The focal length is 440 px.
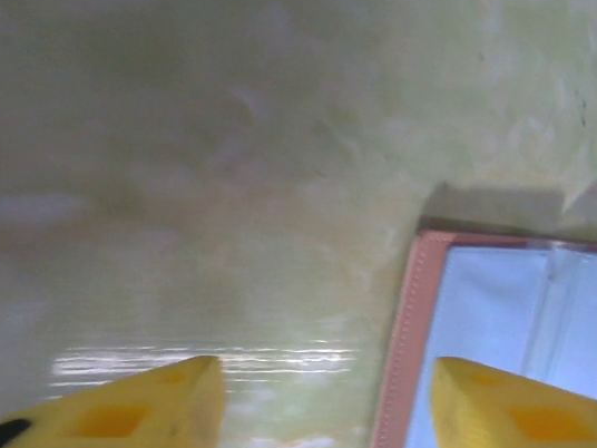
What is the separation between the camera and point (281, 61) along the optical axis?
0.416 feet

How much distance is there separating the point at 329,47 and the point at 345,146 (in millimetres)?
31

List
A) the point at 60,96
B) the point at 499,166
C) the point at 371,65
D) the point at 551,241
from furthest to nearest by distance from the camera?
1. the point at 551,241
2. the point at 499,166
3. the point at 371,65
4. the point at 60,96

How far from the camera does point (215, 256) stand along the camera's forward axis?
13.3 centimetres

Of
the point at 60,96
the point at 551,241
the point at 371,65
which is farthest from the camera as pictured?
the point at 551,241

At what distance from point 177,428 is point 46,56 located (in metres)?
0.090

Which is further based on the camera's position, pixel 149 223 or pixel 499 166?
pixel 499 166

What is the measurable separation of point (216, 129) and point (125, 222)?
0.036m

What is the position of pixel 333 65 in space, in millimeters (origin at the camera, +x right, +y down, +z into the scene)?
(11, -49, 133)

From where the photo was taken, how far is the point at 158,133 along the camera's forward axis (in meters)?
0.119

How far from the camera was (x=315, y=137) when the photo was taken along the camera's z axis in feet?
0.448

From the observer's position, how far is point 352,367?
16.3 centimetres

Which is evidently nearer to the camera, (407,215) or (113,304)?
(113,304)

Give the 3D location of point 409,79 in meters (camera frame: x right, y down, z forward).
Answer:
(0.037, -0.049, 0.145)

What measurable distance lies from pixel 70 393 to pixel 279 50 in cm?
11.4

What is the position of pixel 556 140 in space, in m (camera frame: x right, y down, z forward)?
(0.110, -0.035, 0.179)

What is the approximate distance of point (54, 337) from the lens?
4.76 inches

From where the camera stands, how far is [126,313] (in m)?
0.127

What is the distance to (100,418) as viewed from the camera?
2.92 inches

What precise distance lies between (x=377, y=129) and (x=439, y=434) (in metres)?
0.093

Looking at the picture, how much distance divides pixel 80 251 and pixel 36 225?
0.040 feet

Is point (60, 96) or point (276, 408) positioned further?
point (276, 408)

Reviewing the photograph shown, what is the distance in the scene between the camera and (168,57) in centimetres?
11.5
